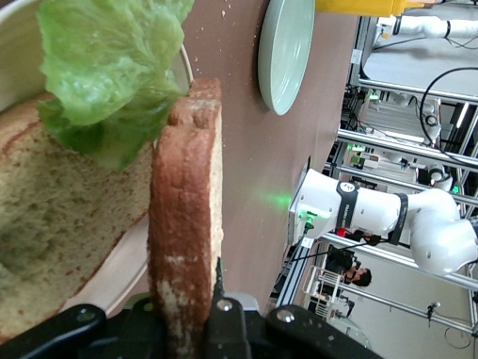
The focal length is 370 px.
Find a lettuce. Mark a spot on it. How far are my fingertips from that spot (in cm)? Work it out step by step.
Where the fingertips would meet: at (196, 276), depth ≈ 16.4 cm
Lettuce: at (115, 8), depth ≈ 13.8 cm
Forward = object depth - fingertip depth = 13.8 - 16.4 = -2.6 cm
Right of the fingertips ≈ -2.9 cm
Down from the fingertips ≈ -11.2 cm
Distance = sqrt(forward^2 + right^2 + down^2) = sqrt((-2.6)^2 + (-2.9)^2 + (-11.2)^2) = 11.9 cm
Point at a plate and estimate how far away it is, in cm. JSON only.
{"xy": [286, 33], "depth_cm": 53.1}
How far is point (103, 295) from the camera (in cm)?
22.4
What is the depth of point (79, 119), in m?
0.138
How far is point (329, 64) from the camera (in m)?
0.995
